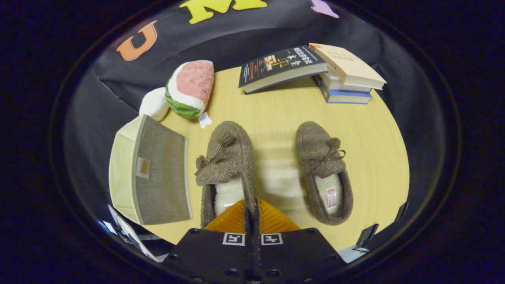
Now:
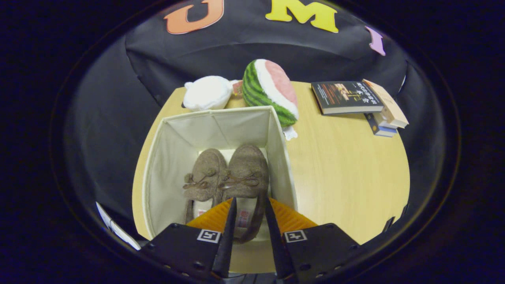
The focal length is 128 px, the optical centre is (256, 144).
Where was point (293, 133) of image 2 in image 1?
[208, 120]
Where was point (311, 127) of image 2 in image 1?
[227, 110]
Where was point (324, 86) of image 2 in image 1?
[252, 63]
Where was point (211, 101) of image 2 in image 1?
[153, 110]
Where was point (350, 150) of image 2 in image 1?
[274, 127]
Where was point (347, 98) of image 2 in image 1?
[270, 68]
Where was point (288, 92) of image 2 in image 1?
[187, 88]
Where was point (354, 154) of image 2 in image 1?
[281, 131]
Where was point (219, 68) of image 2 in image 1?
hidden
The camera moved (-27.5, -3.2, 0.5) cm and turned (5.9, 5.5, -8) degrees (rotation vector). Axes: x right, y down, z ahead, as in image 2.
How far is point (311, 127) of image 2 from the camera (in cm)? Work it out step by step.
In image 1: (227, 110)
Lens distortion: too large to triangulate
Depth ≈ 36.2 cm
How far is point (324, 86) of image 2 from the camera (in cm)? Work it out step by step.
In image 1: (252, 63)
Lens distortion: too large to triangulate
Depth ≈ 39.6 cm
